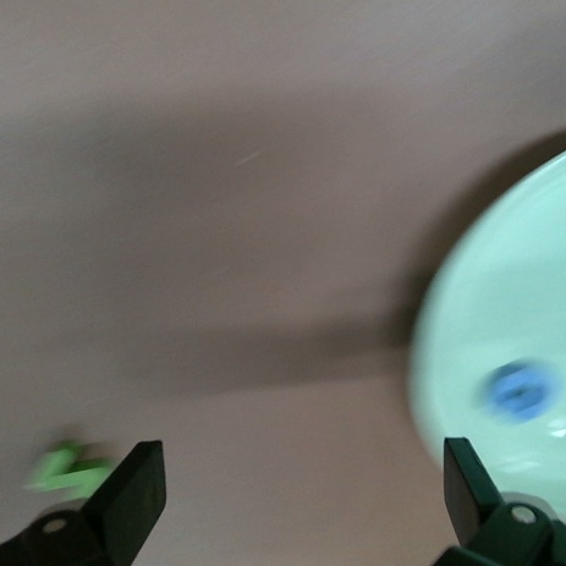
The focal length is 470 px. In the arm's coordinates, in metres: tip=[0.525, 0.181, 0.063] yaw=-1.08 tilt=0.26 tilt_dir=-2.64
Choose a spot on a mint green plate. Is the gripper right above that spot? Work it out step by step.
Mint green plate: pixel (559, 281)
Spot straight below the gripper: (310, 347)
Gap right in the image ≈ 0.113 m
Gap up in the image ≈ 0.034 m
Image right, in the arm's axes = (cos(yaw), sin(yaw)) = (cos(-1.08), sin(-1.08)) = (0.471, -0.882)
Image up, in the arm's axes = (-sin(yaw), cos(yaw)) = (0.882, 0.471)
Move = gap right × image right + gap up × image up = 0.113 × (0.471, -0.882) + 0.034 × (0.882, 0.471) = (0.083, -0.084) m
Goal = tip + move = (0.525, 0.181) + (0.083, -0.084) = (0.608, 0.097) m
Length of the move = √(0.083² + (-0.084)²) = 0.118 m
Lined up (within 0.02 m)? 0.118 ≥ 0.02, so no
